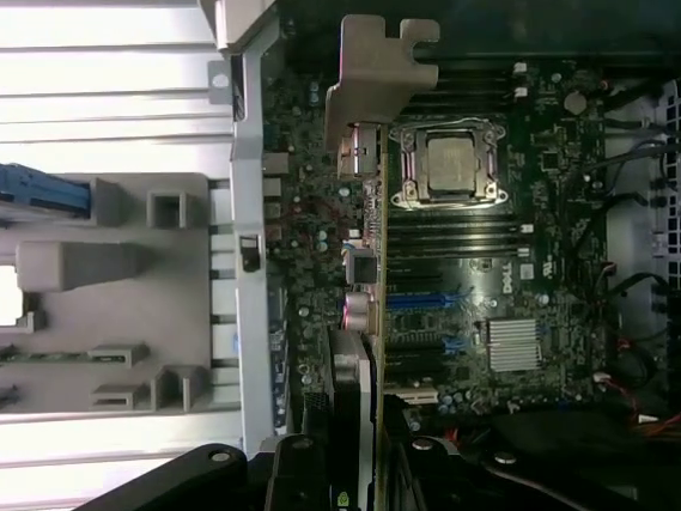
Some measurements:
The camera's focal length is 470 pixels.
Measured from the camera, the farther of the processor socket located at (451, 166) and the gpu located at (363, 272) is the processor socket.
Of the spot at (450, 486) and the spot at (205, 409), the one farther from the camera is the spot at (205, 409).
Measured in 3D, the distance from the processor socket located at (451, 166) to the gpu located at (363, 272) is 282 mm.
The range from the camera to the spot at (666, 84) is 428 mm.
Along the camera's viewing axis, the spot at (390, 365) is 409 mm out.
Measured from the camera, the farther of the spot at (297, 117) and the spot at (365, 442) is the spot at (297, 117).
The spot at (40, 166) lies at a distance from the spot at (297, 117) of about 230 mm.
